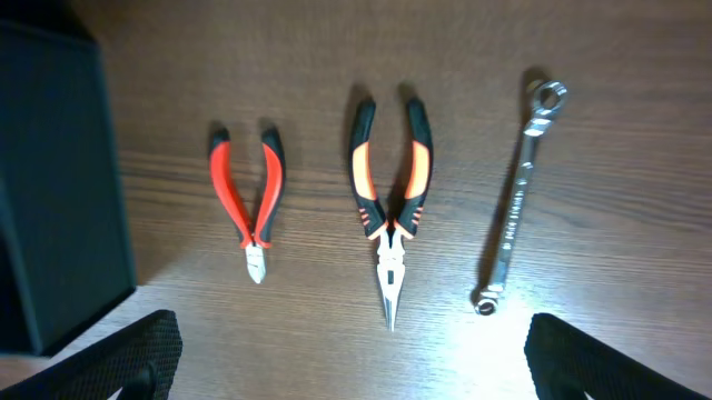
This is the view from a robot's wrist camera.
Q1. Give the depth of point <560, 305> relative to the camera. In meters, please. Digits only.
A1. 0.266

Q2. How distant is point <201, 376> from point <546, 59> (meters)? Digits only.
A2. 0.352

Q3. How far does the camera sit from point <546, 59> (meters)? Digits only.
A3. 0.224

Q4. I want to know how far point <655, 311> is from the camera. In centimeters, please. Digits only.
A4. 26.3

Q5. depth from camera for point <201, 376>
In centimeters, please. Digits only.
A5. 30.2

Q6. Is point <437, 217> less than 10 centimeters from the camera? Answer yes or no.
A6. No.

